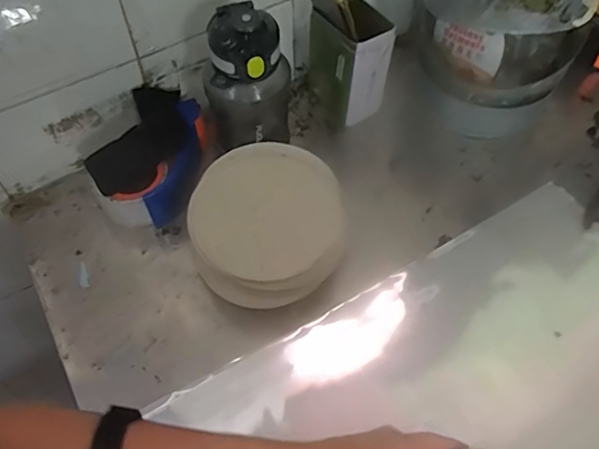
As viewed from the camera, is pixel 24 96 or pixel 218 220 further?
pixel 24 96

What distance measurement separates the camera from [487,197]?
64.0 centimetres

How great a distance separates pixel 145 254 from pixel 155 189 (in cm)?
7.5

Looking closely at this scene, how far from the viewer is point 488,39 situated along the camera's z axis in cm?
60.5

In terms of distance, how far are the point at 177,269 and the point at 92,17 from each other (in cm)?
38.6

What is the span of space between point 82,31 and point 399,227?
1.679ft

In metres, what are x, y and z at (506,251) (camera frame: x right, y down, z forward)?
(0.222, 0.029, 0.589)

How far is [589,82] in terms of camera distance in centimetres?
75.3

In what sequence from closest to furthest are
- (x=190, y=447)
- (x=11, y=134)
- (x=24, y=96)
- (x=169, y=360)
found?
(x=190, y=447) → (x=169, y=360) → (x=11, y=134) → (x=24, y=96)

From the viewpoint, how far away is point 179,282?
0.571 m

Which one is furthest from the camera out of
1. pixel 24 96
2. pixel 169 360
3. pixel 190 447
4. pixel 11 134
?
pixel 24 96

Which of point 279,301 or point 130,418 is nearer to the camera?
point 130,418

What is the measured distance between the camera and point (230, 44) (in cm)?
51.1

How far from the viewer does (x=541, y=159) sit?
2.186 feet

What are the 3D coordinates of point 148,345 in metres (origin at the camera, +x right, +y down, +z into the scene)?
(-0.151, 0.121, 0.529)

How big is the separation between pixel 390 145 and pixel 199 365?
36.4 centimetres

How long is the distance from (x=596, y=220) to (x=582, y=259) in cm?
4.6

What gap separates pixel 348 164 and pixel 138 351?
13.05 inches

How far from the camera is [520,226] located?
0.592m

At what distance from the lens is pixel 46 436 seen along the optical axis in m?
0.351

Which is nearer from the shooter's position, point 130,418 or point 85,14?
point 130,418

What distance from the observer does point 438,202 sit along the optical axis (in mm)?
631

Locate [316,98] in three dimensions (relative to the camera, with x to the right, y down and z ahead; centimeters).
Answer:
(2.3, -16.9, 72.1)
